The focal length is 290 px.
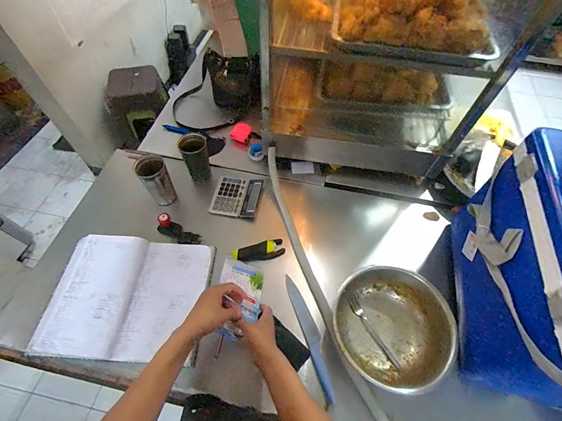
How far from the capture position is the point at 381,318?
2.482 ft

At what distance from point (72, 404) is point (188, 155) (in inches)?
56.16

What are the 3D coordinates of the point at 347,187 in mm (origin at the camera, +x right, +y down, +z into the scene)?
(235, -82, 1016)

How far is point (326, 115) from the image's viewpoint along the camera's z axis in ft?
3.04

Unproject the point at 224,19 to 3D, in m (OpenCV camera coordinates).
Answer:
(-0.197, -0.670, 1.012)

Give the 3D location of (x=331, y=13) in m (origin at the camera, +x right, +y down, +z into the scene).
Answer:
(0.137, -0.536, 0.788)

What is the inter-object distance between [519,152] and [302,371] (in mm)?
698

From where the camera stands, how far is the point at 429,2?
0.61 m

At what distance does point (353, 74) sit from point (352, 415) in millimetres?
894

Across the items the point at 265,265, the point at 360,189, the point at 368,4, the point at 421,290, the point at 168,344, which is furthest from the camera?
the point at 360,189

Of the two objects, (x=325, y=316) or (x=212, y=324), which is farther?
(x=325, y=316)

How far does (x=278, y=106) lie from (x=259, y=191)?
27.8 centimetres

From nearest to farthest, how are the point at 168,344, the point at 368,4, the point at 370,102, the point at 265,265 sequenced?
the point at 168,344 → the point at 368,4 → the point at 265,265 → the point at 370,102

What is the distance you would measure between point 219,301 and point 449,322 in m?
0.53

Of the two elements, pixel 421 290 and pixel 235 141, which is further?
pixel 235 141

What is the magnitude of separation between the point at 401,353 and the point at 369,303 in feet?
0.44

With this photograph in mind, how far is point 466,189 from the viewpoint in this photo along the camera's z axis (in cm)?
91.1

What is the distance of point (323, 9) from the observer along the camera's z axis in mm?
766

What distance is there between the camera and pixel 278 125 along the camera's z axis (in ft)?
3.02

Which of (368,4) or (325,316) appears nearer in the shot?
(368,4)

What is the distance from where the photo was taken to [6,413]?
1343mm

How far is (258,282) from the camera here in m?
0.76

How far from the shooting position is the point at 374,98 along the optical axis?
2.937 ft
